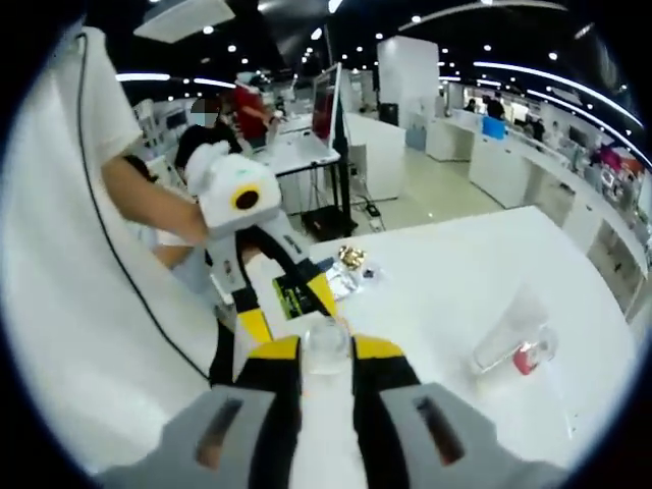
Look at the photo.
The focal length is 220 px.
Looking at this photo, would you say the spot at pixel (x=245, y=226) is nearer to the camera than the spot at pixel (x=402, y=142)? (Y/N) Y
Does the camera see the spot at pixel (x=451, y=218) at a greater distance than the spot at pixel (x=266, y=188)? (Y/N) Y
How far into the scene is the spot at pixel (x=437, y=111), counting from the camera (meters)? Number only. 2.87
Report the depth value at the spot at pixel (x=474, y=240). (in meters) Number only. 0.49
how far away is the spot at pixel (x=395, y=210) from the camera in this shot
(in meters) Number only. 2.01
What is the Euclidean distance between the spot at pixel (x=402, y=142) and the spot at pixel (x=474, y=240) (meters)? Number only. 1.62
